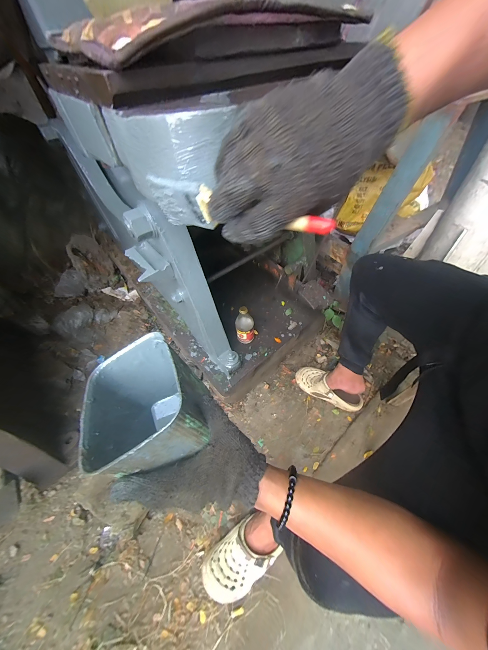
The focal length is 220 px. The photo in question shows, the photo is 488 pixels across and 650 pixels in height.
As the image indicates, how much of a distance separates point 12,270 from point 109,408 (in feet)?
5.31

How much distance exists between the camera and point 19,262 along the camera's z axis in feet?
4.46

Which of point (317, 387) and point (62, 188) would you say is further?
point (62, 188)

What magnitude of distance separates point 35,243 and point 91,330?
77.6 centimetres

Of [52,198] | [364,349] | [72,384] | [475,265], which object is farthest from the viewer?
[52,198]

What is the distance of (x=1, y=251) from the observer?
50.68 inches

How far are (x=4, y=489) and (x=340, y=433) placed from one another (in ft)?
3.70

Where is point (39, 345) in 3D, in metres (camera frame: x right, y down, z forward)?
(-0.986, 0.097, 1.070)

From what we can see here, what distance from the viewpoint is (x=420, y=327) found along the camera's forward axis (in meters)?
0.46

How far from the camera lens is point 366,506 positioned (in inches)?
10.56

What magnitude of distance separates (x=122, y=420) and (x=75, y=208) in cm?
191.8

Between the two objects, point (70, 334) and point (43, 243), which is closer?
point (70, 334)

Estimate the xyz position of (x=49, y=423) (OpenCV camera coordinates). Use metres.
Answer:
(-0.736, 0.374, 0.838)

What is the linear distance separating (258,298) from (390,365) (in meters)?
0.65

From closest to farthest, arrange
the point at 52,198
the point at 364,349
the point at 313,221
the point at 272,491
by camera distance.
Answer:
the point at 313,221 < the point at 272,491 < the point at 364,349 < the point at 52,198

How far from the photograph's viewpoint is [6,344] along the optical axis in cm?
98.1

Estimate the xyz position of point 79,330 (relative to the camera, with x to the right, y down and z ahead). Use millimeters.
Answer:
(-926, 29, 1246)

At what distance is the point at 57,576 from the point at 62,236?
186.4cm

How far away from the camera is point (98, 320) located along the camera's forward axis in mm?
1321

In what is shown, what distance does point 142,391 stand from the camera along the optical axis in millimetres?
382

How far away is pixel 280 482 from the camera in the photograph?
270 mm

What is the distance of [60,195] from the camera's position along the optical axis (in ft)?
4.96
